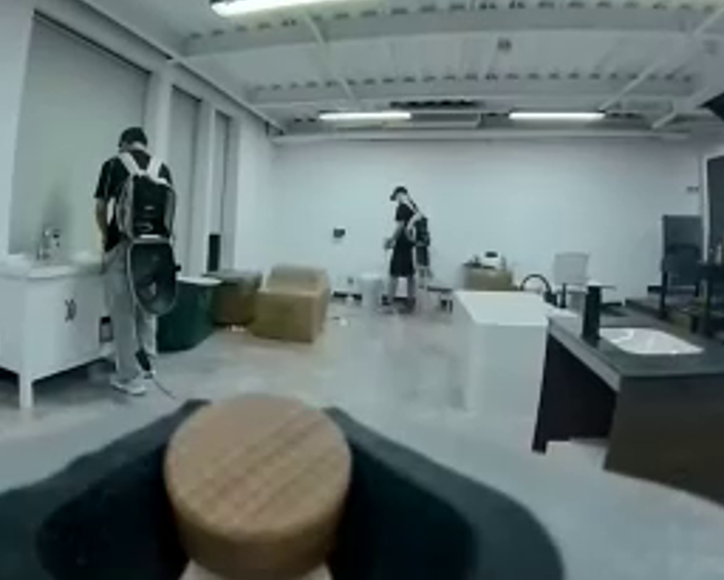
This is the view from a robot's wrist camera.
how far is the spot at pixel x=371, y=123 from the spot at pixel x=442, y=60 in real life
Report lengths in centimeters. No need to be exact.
162
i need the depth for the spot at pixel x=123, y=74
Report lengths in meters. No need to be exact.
3.18
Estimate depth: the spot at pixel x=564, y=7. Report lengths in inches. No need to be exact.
122
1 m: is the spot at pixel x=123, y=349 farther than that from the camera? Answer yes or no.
Yes.
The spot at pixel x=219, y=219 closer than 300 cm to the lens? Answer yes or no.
No.
